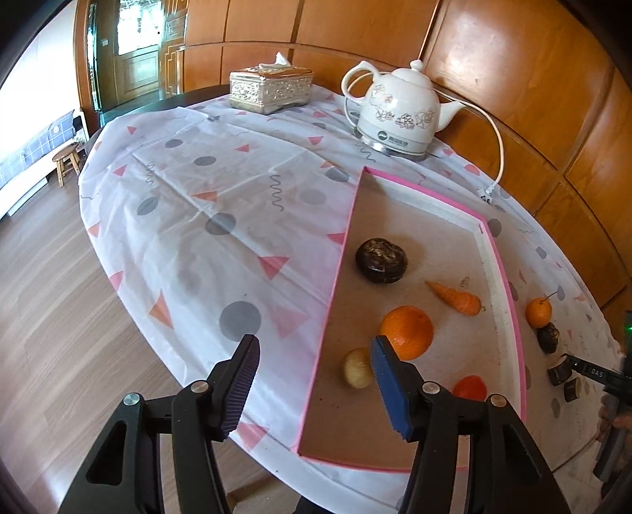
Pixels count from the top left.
**How far from the camera would you say the spot at pixel (204, 144) is? Report lengths in millimetres.**
The estimated depth of the spot at pixel (204, 144) from the camera is 315 millimeters.

**Camera distance of the white kettle seen at (399, 110)? Report lengths in millimetres.**
Relative to the camera, the white kettle seen at (399, 110) sits at a depth of 322 millimeters.

**Tell me the distance from the camera to the silver tissue box seen at (271, 89). Report lengths in millimetres.**
From where the picture was taken, the silver tissue box seen at (271, 89) is about 385 millimeters away.

**Tell me which of the pale yellow fruit seen at (357, 367) and the spot at pixel (303, 212) sits nearer to the lens.**
For the pale yellow fruit seen at (357, 367) versus the spot at pixel (303, 212), closer to the camera is the pale yellow fruit seen at (357, 367).

